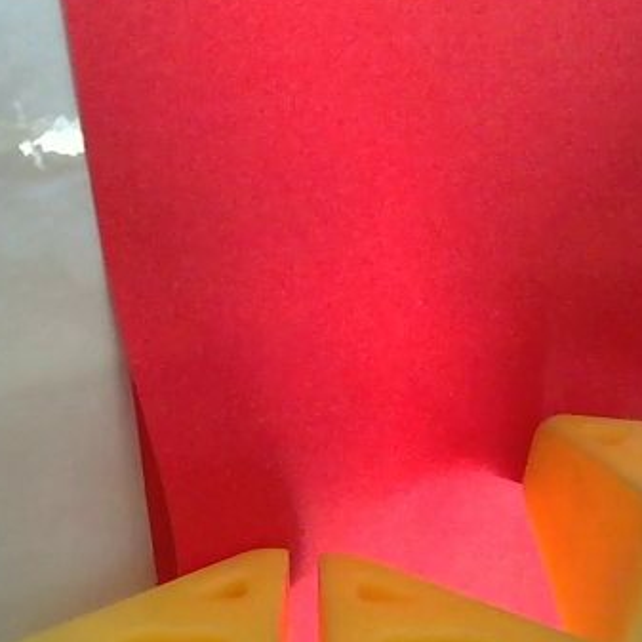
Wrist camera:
The red sheet at [402, 94] lies roughly 6 cm from the fingertips.
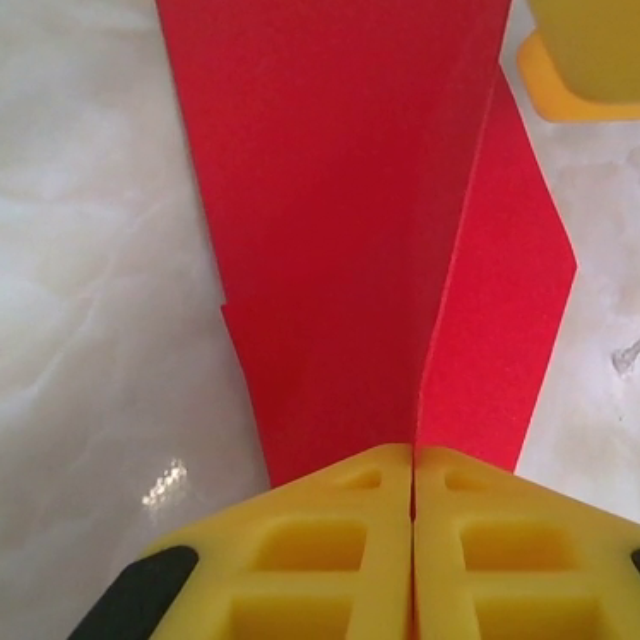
The red paper at [336, 5] lies roughly 11 cm from the fingertips.
